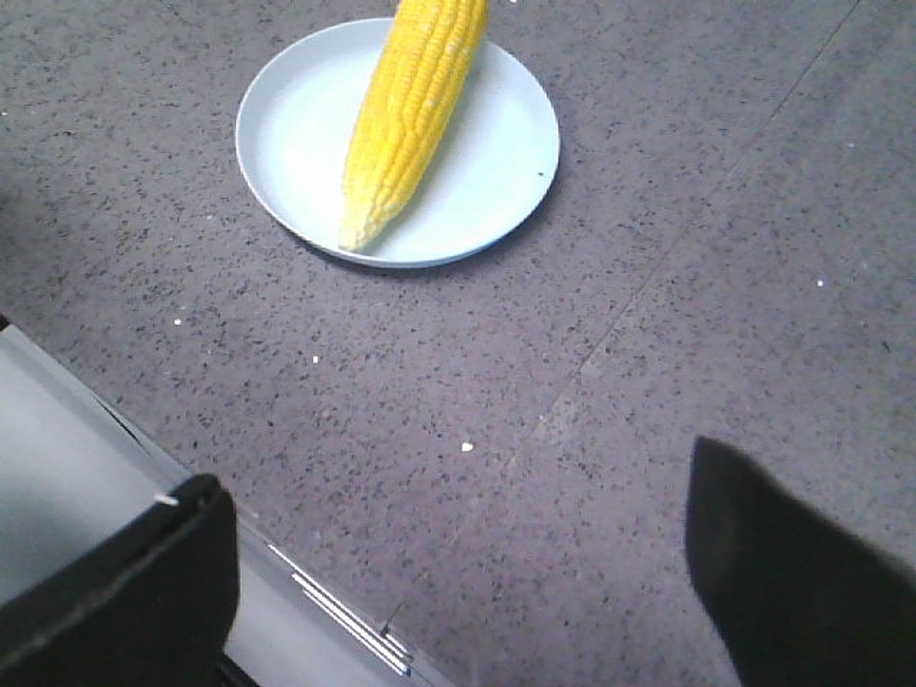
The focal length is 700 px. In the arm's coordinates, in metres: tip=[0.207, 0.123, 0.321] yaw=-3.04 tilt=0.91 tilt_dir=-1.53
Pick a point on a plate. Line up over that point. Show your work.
Plate: at (494, 159)
Where the gripper would land: (436, 666)
Error right in the image ≈ 0.035 m
Error up in the image ≈ 0.273 m
Image right, in the arm's axes = (cos(yaw), sin(yaw)) = (cos(-3.04), sin(-3.04)) = (-0.995, -0.101)
Image up, in the arm's axes = (-sin(yaw), cos(yaw)) = (0.101, -0.995)
Move = error right * image right + error up * image up = 0.035 * (-0.995, -0.101) + 0.273 * (0.101, -0.995) = (-0.007, -0.275) m
New position = tip + move = (0.207, 0.123) + (-0.007, -0.275) = (0.200, -0.152) m
Distance to move = sqrt((-0.007)^2 + (-0.275)^2) = 0.275 m
Lined up already (within 0.02 m)? 0.275 >= 0.02, so no
